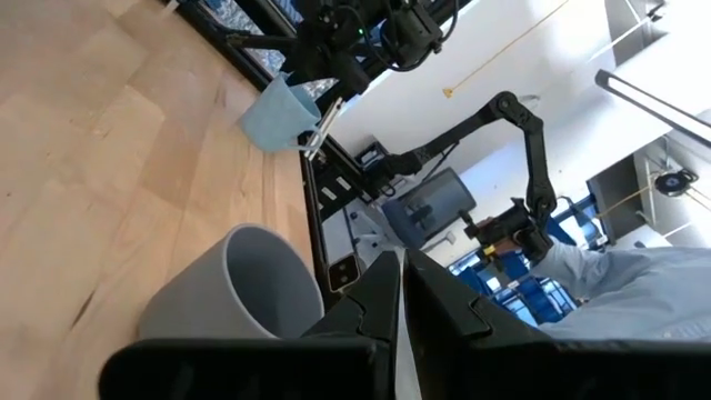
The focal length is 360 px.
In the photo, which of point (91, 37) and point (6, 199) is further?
point (91, 37)

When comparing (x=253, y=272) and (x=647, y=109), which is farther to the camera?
(x=647, y=109)

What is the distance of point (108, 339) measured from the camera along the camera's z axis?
0.695 ft

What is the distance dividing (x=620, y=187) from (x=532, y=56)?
1.969 meters

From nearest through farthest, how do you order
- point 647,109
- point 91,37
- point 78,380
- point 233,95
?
point 78,380, point 91,37, point 233,95, point 647,109

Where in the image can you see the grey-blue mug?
(233, 289)

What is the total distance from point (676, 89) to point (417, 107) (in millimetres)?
1687

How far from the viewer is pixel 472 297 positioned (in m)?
0.073

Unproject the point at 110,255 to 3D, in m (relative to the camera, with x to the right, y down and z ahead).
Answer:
(-0.171, 0.035, 0.245)

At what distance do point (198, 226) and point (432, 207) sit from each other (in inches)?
106.32

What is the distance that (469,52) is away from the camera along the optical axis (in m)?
2.659

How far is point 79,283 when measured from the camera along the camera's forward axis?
218mm

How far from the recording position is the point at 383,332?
2.34 inches

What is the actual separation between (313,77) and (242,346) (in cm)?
55.5

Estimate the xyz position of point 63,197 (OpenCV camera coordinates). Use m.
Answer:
(-0.201, -0.004, 0.242)

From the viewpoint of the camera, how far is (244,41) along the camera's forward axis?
64.6cm

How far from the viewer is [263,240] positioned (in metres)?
0.254

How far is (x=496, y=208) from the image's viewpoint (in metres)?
2.923
